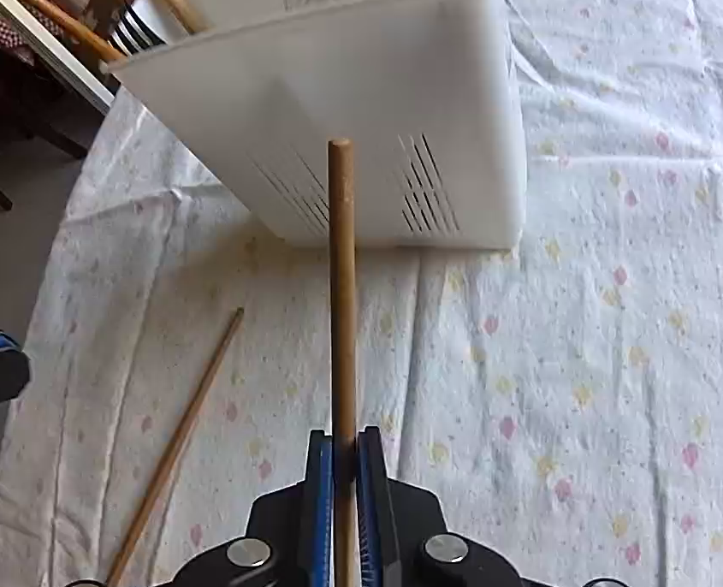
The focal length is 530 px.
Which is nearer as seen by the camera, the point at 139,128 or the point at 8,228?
the point at 139,128

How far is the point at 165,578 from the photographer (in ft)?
0.81

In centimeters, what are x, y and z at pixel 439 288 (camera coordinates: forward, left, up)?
(26.2, -3.9, 0.3)

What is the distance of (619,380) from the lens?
217 mm

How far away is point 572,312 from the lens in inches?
9.32

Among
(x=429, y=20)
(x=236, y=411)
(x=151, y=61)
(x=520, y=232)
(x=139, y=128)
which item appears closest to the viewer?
(x=429, y=20)

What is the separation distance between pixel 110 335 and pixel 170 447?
0.10 metres

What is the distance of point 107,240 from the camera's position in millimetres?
369

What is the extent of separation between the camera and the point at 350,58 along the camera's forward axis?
5.99 inches

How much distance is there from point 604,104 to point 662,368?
0.16 meters

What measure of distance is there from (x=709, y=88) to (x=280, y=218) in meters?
0.27

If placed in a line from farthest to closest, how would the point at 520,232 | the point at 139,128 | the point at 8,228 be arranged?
the point at 8,228 > the point at 139,128 > the point at 520,232

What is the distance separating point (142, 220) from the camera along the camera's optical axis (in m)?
0.36

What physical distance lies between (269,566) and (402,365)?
0.18 meters

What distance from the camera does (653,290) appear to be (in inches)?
8.92

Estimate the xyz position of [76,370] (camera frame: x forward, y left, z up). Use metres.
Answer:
(0.328, 0.199, -0.052)

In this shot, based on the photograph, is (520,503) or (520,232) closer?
(520,503)

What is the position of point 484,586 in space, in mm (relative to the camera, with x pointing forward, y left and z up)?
(69, -19, -44)

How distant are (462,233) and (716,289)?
0.13m

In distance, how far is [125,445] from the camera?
28.9 cm

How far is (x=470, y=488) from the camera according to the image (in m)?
0.22

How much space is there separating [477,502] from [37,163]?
2.27 m

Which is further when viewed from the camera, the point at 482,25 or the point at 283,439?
the point at 283,439
